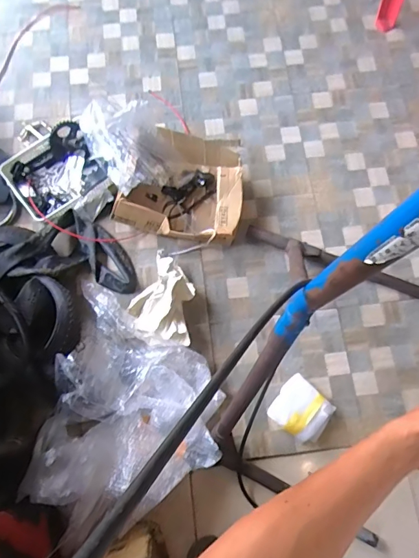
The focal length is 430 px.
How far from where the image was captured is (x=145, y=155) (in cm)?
126.1

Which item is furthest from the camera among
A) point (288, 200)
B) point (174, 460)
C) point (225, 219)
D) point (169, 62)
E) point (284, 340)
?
point (169, 62)

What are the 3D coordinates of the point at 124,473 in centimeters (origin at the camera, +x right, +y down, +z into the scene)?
(-21.2, 48.5, 106.3)

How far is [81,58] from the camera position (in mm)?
1589

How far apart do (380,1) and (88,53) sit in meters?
1.126

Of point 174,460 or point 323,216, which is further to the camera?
point 323,216

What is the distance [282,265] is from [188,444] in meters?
0.585

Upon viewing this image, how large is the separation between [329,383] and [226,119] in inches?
37.70

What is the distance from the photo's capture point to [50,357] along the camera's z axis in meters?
1.060

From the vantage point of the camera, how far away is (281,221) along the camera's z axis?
4.601ft

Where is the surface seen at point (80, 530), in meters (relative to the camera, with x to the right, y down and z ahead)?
(-0.304, 0.593, 1.006)

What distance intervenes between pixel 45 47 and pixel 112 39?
247mm

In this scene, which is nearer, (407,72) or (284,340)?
(284,340)

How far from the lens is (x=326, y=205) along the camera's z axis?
141.5cm

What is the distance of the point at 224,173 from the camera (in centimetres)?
131.3

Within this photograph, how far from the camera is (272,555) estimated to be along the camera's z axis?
338 millimetres

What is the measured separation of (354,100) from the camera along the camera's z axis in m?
1.543

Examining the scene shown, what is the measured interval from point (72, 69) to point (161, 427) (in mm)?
1308

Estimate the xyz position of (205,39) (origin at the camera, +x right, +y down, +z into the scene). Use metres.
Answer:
(-0.013, -0.905, 1.614)

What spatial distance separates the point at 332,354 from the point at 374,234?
91.8 centimetres

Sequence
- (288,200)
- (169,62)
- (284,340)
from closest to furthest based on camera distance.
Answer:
(284,340) < (288,200) < (169,62)

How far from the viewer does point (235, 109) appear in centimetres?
152.8
